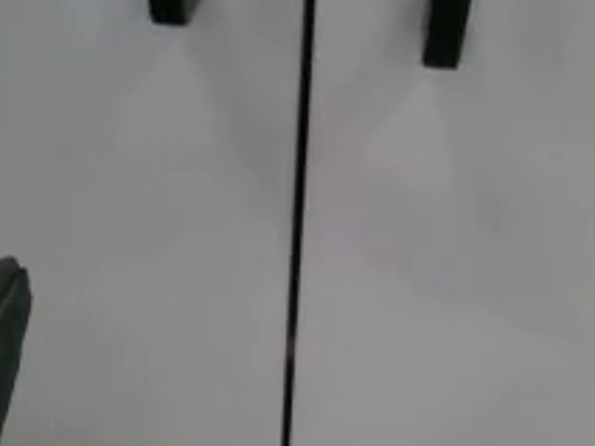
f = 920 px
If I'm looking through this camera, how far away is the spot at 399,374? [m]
about 0.392 m

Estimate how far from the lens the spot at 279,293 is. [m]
about 0.371 m

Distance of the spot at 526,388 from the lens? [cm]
about 38.6 cm

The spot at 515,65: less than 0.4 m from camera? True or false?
true

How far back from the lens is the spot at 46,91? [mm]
about 318 mm

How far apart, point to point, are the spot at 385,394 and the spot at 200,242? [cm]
about 11.2 cm

